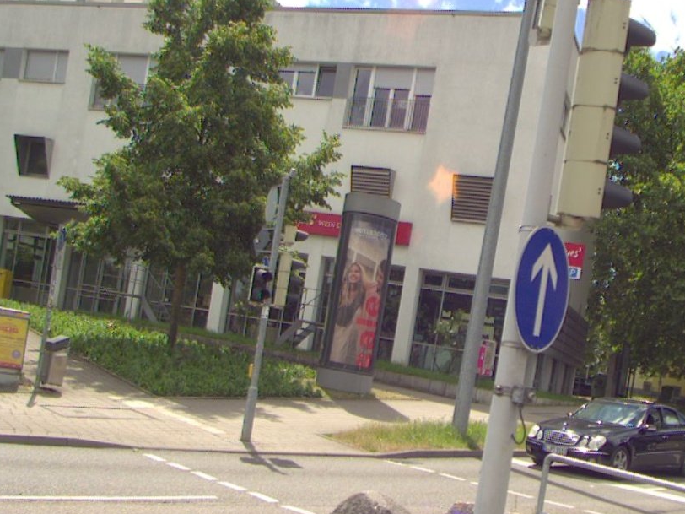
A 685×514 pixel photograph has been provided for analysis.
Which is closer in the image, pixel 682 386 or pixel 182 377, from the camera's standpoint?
pixel 182 377

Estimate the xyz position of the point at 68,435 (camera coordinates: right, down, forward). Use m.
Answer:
(-3.71, 2.36, 11.53)

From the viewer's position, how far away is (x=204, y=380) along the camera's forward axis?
60.3ft

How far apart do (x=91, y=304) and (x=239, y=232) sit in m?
17.4

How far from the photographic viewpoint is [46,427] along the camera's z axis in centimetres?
1178

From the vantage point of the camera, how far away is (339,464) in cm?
1229

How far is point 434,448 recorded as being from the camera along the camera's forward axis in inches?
582

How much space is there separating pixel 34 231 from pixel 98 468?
114 ft

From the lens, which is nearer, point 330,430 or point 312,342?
point 330,430

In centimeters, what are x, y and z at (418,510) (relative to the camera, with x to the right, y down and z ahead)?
(84, 269, 893)

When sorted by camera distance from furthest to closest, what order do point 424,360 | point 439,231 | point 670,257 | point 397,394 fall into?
1. point 670,257
2. point 424,360
3. point 439,231
4. point 397,394

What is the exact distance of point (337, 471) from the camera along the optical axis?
11438 millimetres

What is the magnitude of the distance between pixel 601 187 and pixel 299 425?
40.1 ft

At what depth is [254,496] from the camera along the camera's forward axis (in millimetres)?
8757

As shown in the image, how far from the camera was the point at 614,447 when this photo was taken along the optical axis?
45.6 ft

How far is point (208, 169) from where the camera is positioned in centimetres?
2257

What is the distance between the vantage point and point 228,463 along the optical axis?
11.2 metres

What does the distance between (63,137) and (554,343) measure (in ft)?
113

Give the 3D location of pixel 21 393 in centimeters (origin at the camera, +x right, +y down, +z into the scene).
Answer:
(-544, 229, 1460)

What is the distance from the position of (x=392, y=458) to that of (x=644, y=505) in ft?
14.5

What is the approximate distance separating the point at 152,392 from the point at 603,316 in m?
32.9

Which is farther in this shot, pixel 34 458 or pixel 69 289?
pixel 69 289

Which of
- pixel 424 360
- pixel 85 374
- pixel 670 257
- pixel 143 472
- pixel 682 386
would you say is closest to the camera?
pixel 143 472
